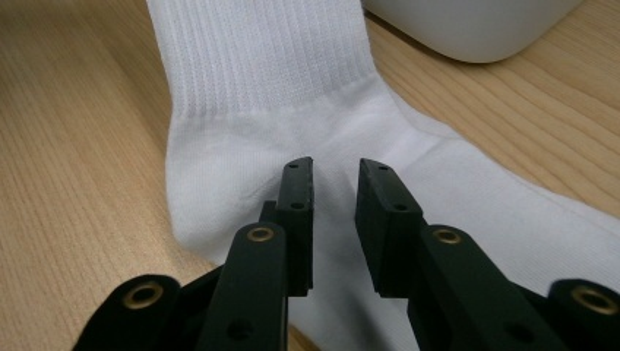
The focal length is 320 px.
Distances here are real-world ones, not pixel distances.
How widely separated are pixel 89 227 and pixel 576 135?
0.621 feet

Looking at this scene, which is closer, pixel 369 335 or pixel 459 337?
pixel 459 337

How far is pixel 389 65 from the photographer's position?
0.477ft

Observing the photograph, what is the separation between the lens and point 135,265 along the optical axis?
0.343 feet

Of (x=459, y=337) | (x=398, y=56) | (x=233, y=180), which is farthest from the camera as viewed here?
(x=398, y=56)

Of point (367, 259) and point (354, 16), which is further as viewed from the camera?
point (354, 16)

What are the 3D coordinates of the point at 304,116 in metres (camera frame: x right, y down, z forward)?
(0.000, -0.022, 0.116)

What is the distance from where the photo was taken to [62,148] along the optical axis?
0.417 feet

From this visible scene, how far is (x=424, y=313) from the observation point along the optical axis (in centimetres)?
6.7

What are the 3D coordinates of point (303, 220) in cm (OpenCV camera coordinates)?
(-0.1, 1.0, 7.2)

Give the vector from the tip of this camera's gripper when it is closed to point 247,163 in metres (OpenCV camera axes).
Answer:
(-0.028, -0.008, -0.009)

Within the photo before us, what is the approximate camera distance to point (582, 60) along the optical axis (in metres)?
0.145

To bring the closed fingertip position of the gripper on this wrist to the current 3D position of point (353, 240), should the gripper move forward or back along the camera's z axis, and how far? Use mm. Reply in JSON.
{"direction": "back", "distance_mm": 20}

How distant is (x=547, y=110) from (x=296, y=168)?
0.377 feet

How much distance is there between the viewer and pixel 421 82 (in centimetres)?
14.0

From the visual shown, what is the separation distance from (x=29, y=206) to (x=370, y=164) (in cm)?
12.4

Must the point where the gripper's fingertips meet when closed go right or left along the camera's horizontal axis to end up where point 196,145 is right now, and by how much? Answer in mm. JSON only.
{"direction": "left", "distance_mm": 52}

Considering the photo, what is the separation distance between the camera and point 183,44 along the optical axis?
12.2 cm

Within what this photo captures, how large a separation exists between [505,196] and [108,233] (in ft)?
0.464

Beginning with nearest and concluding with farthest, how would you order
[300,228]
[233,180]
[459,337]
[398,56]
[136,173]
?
[459,337]
[300,228]
[233,180]
[136,173]
[398,56]

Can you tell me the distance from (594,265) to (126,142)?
0.548 ft

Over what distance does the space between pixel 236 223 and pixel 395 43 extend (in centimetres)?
11.7

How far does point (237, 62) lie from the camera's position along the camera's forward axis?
4.97 inches

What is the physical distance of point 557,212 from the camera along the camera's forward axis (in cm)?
11.0

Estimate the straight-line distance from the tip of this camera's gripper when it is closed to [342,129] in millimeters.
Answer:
21

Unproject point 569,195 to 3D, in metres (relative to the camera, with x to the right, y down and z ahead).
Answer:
(0.096, 0.007, 0.113)

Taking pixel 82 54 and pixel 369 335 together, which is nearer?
pixel 369 335
